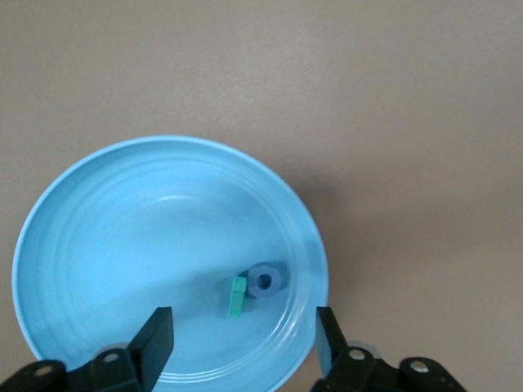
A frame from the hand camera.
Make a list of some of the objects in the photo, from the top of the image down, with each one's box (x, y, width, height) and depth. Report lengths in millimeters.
blue plate: [13, 136, 315, 256], 214 mm
green block: [229, 276, 18, 42], 218 mm

